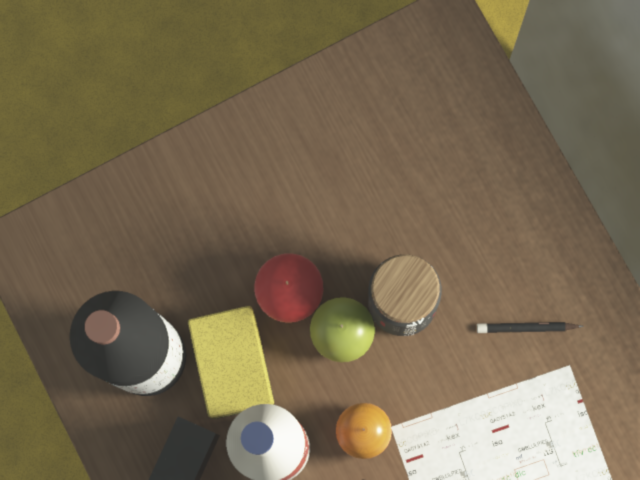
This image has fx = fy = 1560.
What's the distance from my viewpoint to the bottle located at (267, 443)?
around 1.42 metres
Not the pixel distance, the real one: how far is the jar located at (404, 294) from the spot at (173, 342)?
around 0.25 metres
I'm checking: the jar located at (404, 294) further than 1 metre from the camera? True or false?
true
